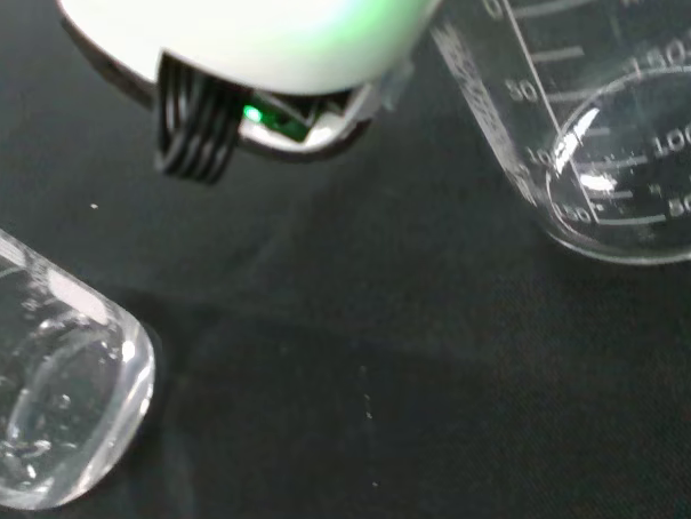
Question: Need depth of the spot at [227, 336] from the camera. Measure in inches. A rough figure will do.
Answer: 8 in

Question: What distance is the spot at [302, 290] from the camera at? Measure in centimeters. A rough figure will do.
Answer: 20 cm

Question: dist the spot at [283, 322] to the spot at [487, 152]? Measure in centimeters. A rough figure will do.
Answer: 7 cm

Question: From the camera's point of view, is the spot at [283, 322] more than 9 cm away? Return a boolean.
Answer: True

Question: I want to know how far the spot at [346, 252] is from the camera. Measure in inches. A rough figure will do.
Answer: 8 in

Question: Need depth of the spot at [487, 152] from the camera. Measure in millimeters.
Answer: 191 mm

